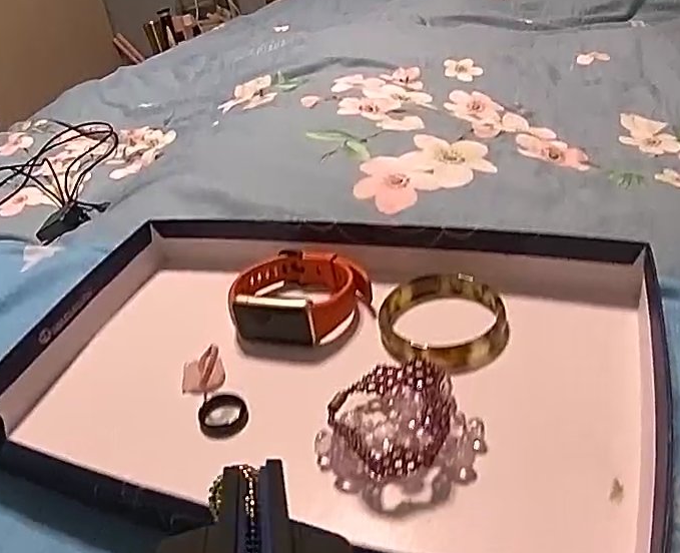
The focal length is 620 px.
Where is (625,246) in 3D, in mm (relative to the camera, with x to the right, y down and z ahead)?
(144, -17, 286)

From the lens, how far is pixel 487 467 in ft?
0.736

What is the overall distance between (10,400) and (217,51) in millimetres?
1210

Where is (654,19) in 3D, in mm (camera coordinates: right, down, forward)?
(794, -640, 1287)

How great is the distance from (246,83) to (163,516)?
884 mm

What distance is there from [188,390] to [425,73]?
2.282 feet

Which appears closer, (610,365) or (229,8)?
(610,365)

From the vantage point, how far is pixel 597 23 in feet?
4.239

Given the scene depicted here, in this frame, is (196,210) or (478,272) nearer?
(478,272)

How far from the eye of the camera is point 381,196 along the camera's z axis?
1.812 ft

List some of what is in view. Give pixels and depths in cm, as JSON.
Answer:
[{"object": "tray", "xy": [658, 402], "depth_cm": 21.0}]

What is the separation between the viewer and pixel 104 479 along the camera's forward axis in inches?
8.19

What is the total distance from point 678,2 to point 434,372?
5.396 feet

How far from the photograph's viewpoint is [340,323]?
0.993ft

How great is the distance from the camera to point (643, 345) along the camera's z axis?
259 mm

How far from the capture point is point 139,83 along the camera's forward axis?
48.99 inches

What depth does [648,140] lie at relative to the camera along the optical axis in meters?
0.712

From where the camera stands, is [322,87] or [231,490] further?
[322,87]
